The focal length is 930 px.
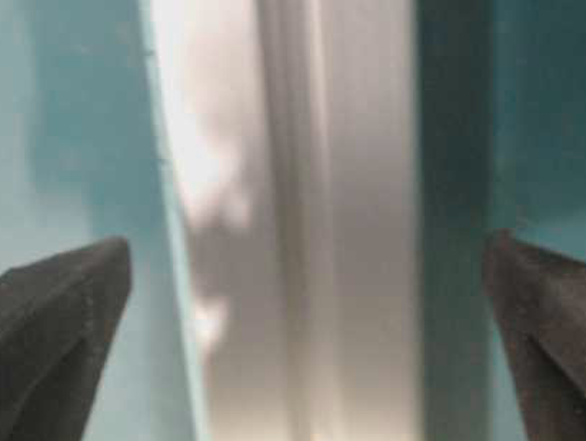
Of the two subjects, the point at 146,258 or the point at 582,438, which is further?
the point at 146,258

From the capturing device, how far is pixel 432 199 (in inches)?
6.99

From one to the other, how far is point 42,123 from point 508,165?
0.286ft

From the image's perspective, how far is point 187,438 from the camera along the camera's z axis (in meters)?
0.195

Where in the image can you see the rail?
[302, 171]

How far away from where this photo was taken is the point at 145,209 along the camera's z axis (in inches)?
6.98

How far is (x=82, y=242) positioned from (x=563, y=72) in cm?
9.6

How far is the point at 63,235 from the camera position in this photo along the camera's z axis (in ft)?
0.586

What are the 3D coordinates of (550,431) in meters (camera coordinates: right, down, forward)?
(0.036, 0.029, 0.129)

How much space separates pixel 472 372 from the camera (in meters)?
0.191

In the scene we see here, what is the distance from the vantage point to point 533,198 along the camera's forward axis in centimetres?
17.8

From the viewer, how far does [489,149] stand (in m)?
0.174

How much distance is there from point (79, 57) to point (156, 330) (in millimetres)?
56

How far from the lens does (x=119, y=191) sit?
0.577ft

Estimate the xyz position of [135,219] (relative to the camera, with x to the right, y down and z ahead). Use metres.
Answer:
(-0.030, 0.000, 0.178)

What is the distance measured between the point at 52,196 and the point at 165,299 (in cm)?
3.0

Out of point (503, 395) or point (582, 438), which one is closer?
point (582, 438)
